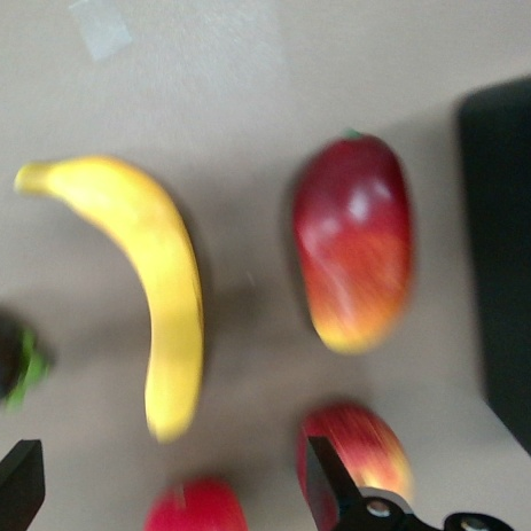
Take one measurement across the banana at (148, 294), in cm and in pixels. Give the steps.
Actual size ≈ 15.8 cm
Opposite edges: (74, 159), (200, 387)
Apparent size = √((200 - 74)² + (387 - 159)²) = 260 px
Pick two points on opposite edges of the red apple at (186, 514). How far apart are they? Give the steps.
Actual size ≈ 6.5 cm
Opposite edges: (149, 514), (242, 514)
Apparent size = 242 - 149 = 93 px
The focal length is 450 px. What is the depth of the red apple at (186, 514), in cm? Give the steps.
Distance = focal length · actual size / apparent size = 450 · 6.5 / 93 = 31.5 cm
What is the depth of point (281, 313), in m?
0.296
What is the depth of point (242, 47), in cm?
24.3
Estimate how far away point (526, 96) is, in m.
0.193
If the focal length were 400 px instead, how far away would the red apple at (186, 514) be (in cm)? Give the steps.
Distance = focal length · actual size / apparent size = 400 · 6.5 / 93 = 28.0 cm
